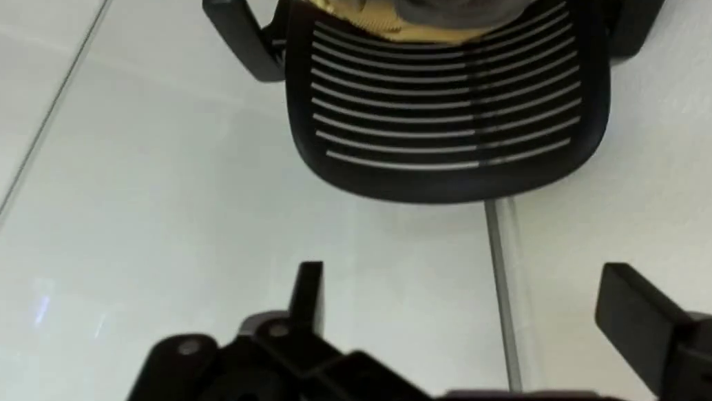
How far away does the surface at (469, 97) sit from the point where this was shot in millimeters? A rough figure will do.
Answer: 767 millimeters.
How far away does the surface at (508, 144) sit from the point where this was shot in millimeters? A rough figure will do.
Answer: 711 millimeters.
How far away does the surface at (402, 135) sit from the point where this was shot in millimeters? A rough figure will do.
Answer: 751 millimeters.
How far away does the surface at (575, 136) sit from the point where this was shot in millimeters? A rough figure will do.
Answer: 669 millimeters.
